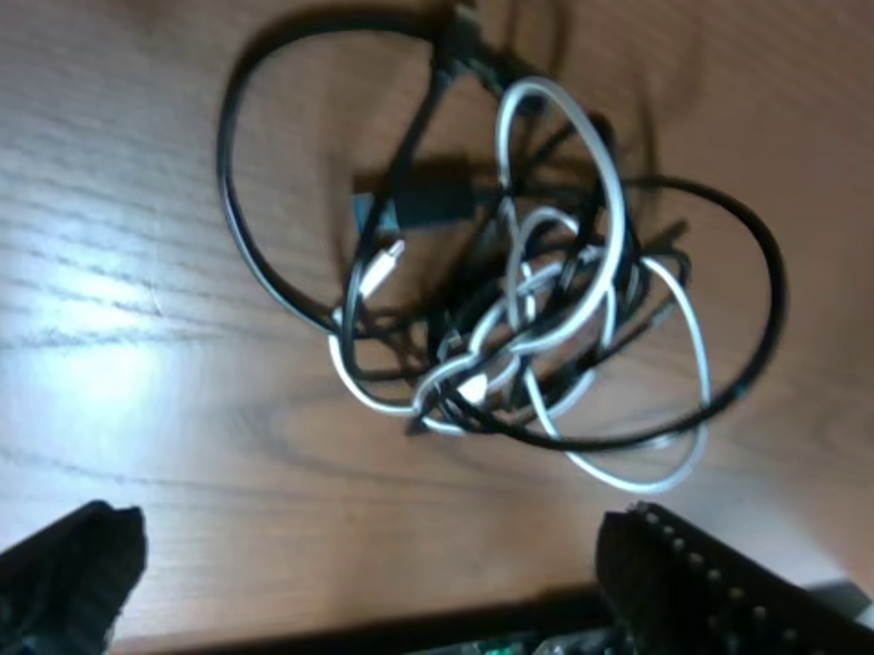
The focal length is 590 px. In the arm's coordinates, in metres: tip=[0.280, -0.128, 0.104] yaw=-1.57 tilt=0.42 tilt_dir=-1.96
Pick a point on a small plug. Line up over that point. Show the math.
Small plug: at (399, 210)
Spot straight below the gripper: (231, 237)
Offset right in the image ≈ 0.054 m
Offset up in the image ≈ 0.002 m
Image right, in the arm's axes = (cos(yaw), sin(yaw)) = (cos(-1.57), sin(-1.57)) = (0.001, -1.000)
Image up, in the arm's axes = (-sin(yaw), cos(yaw)) = (1.000, 0.001)
Move = offset right × image right + offset up × image up = 0.054 × (0.001, -1.000) + 0.002 × (1.000, 0.001) = (0.002, -0.054) m
Target = tip + move = (0.280, -0.128) + (0.002, -0.054) = (0.282, -0.182) m
Distance to move = √(0.002² + (-0.054)²) = 0.054 m
Lined up before the move (within 0.02 m)? 0.054 ≥ 0.02, so no
